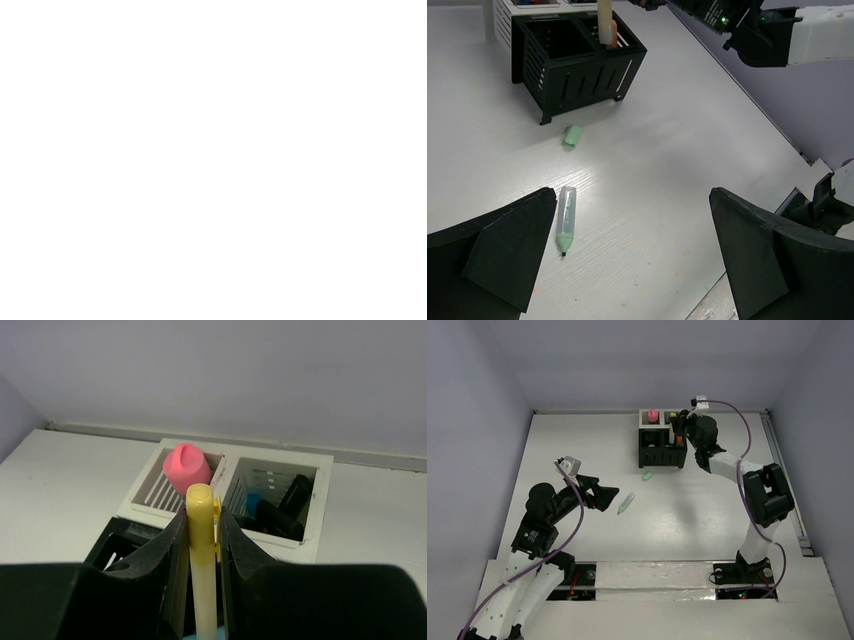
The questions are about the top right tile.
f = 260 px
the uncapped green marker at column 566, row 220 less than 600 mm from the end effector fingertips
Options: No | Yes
Yes

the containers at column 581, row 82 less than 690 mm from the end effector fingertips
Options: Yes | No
Yes

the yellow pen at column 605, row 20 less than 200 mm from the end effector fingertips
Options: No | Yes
No

